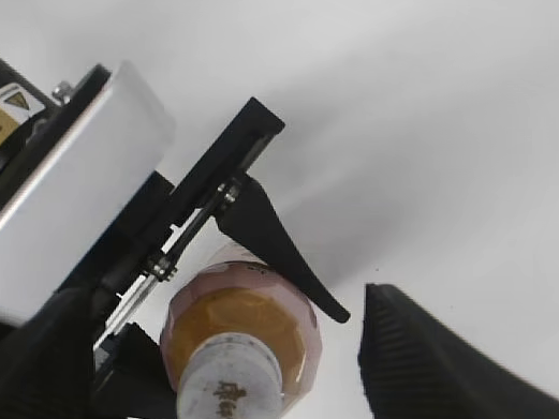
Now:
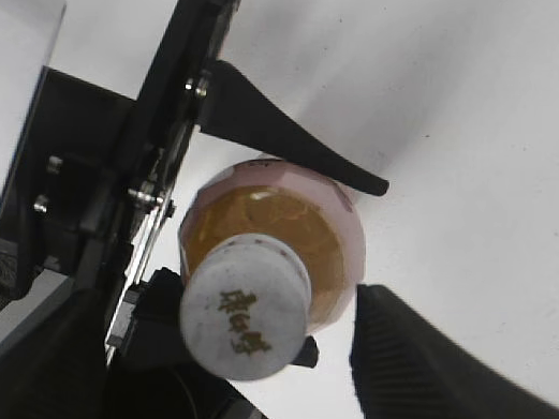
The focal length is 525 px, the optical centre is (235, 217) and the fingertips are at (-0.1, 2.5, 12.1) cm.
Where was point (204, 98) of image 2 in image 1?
[231, 203]
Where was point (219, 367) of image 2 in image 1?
out of view
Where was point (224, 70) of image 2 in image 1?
[254, 186]
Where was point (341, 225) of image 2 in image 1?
[309, 341]
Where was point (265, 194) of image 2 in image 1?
[259, 300]
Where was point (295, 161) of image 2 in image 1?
[284, 275]
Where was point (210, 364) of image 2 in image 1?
out of view
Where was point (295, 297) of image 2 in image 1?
[274, 400]
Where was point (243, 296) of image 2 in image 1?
[236, 389]
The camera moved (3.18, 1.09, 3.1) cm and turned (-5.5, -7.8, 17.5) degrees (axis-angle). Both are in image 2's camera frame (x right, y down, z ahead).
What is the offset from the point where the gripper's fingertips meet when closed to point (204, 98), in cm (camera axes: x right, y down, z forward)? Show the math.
Same point in image 1: (231, 203)
Lens distortion: small
With the camera's turn undone = (231, 203) rotated by (5.5, 7.8, -17.5) degrees = (290, 144)
Shift in x = 290 - 204 = 86 px
Pixels from centre = 290 - 235 = 55 px
Depth = (focal length * move right - pixels from centre * move ahead) / shift = (525 * 3.18 - 55 * 3.1) / 86 = (1669.5 - 170.5) / 86 = 1499 / 86 = 17.4 cm
Right of the camera = (x - centre x) * depth / focal length = (204 - 235) * 17.4 / 525 = -1.0 cm
Down from the camera = (y - centre y) * depth / focal length = (98 - 217) * 17.4 / 525 = -3.9 cm
Offset = (right, down, depth) - fingertips = (-1.0, -3.9, 17.4) - (-0.1, 2.5, 12.1) = (-0.9, -6.4, 5.3) cm
Would closing now pinch that exact spot? no
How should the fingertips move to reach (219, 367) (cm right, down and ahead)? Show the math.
Same point in image 1: out of view, so can't triangulate
Depth by eye: about 12.7 cm
Right of the camera = (x - centre x) * depth / focal length = (219 - 235) * 12.7 / 525 = -0.4 cm
Down from the camera = (y - centre y) * depth / focal length = (367 - 217) * 12.7 / 525 = 3.6 cm
Offset = (right, down, depth) - fingertips = (-0.4, 3.6, 12.7) - (-0.1, 2.5, 12.1) = (-0.3, 1.1, 0.6) cm
Would closing now pinch that exact spot? maybe
